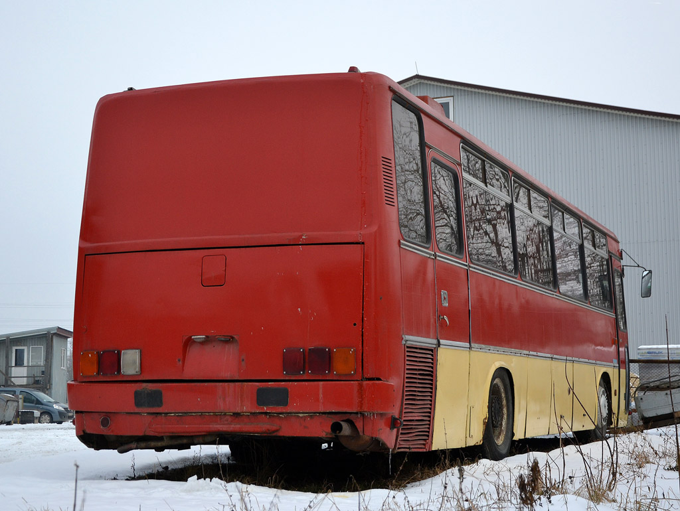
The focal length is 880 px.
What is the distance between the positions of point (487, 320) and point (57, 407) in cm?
3045

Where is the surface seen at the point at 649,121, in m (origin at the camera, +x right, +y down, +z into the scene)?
(9.70, -4.22, 27.50)

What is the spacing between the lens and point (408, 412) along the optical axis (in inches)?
262

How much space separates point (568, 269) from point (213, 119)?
6.57 m

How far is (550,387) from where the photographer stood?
1082cm

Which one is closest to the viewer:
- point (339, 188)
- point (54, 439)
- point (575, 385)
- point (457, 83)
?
point (339, 188)

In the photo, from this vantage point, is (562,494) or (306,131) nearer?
(562,494)

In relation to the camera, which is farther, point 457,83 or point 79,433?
point 457,83

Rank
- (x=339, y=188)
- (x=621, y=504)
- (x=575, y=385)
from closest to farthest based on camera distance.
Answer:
(x=621, y=504)
(x=339, y=188)
(x=575, y=385)

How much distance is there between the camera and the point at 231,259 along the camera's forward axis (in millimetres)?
6746

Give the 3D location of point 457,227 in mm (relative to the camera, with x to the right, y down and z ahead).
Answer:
(1066, -257, 7969)

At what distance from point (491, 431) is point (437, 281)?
2209 millimetres

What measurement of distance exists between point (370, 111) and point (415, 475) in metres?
2.97

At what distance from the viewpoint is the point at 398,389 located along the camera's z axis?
643 centimetres

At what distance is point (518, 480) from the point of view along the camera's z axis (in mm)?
5168

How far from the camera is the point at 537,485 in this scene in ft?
16.4

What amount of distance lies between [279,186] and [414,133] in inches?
52.3

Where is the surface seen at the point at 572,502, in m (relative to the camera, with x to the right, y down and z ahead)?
(1.38, 1.46, 5.20)

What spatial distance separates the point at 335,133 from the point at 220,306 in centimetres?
161

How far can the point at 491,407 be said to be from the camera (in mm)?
8781

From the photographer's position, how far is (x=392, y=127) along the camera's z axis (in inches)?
272

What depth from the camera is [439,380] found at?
7270mm
